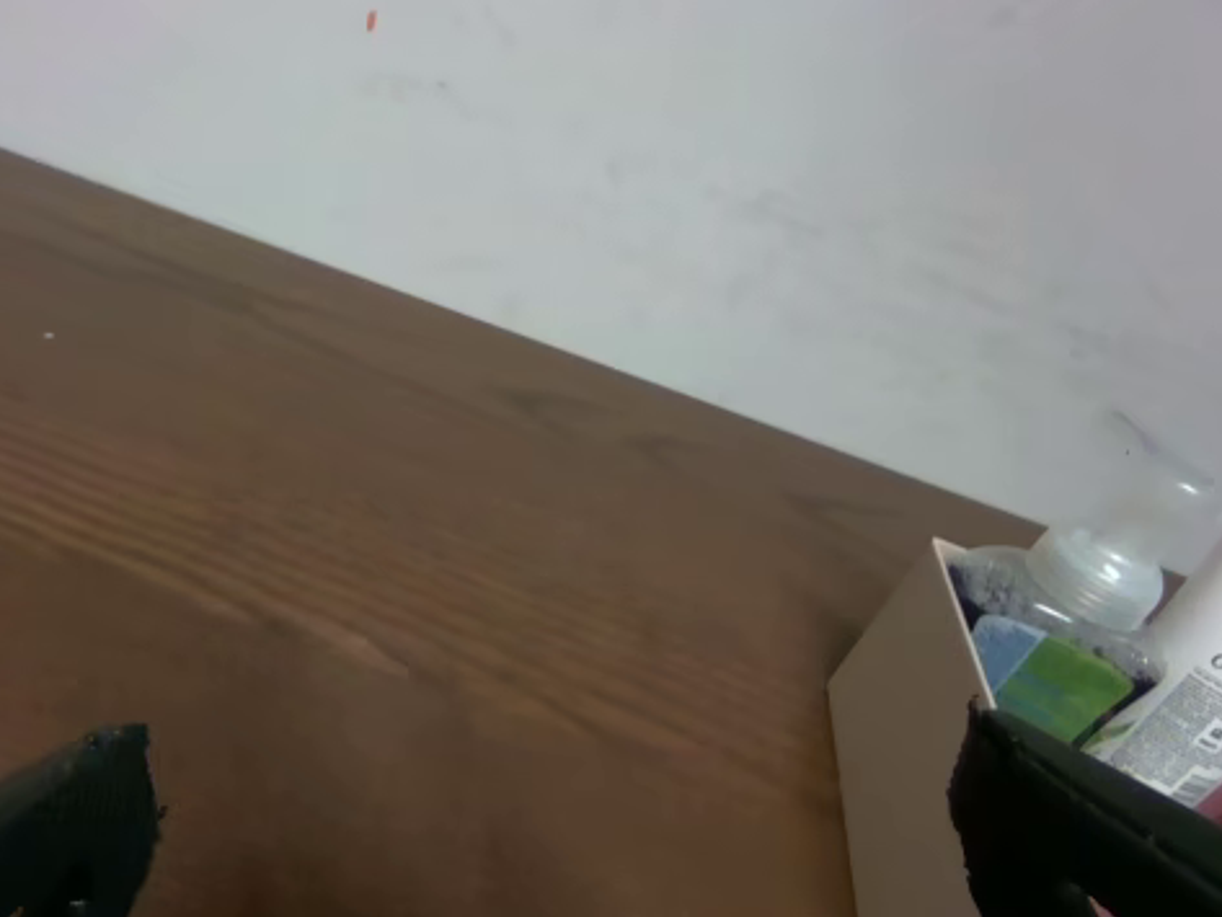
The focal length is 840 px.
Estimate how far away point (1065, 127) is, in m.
0.505
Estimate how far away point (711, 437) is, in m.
0.579
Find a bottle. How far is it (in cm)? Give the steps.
Location: (1057, 600)
Endpoints: (1048, 530), (1164, 665)
Apparent span = √((1164 - 1048)² + (665 - 530)²) = 178 px
Real span ≈ 6.5 cm
Depth = focal length · real span / apparent span = 840 · 6.5 / 178 = 30.7 cm
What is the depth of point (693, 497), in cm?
50.2
